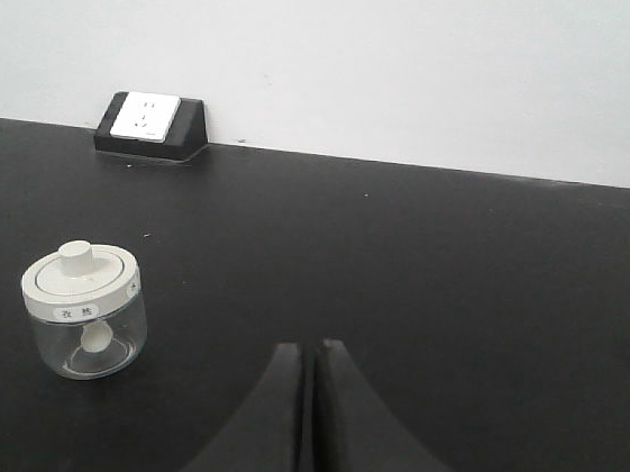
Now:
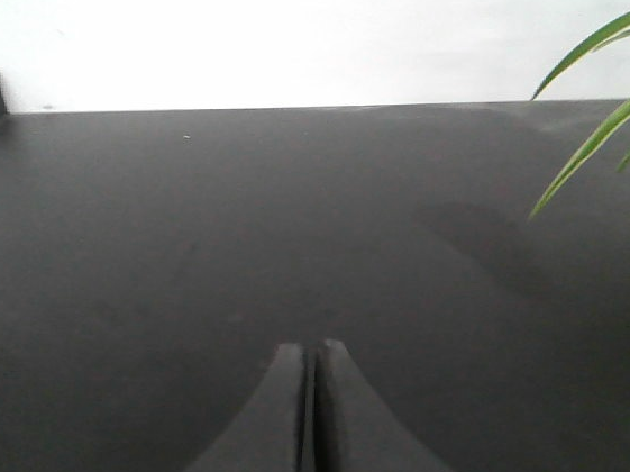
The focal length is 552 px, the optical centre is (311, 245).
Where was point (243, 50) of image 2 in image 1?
[437, 109]
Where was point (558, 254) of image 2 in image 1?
out of view
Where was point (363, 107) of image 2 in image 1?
[557, 182]
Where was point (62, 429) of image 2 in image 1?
out of view
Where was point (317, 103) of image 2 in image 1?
[505, 171]
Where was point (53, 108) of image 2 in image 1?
[247, 142]
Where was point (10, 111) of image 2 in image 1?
[210, 142]
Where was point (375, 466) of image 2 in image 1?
on the gripper
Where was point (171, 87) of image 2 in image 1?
[358, 136]
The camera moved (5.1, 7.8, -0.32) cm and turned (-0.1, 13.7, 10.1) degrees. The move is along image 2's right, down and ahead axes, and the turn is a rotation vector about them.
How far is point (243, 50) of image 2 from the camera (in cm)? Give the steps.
In image 1: (437, 109)
Lens distortion: small
Without the rotation = (437, 109) rotated by (0.1, -13.7, -10.1) degrees = (278, 103)
Shift in y = 103 − 50 = 53 px
Pixels from centre = 103 − 245 = -142 px
Depth = (focal length × move down − pixels from centre × move ahead) ÷ shift = (552 × 7.8 − (-142) × (-0.32)) ÷ 53 = (4305.6 − 45.44) ÷ 53 = 4260.16 ÷ 53 = 80.4 cm
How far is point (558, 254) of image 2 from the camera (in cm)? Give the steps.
In image 1: out of view, so can't triangulate
Estimated depth ≈ 46.8 cm
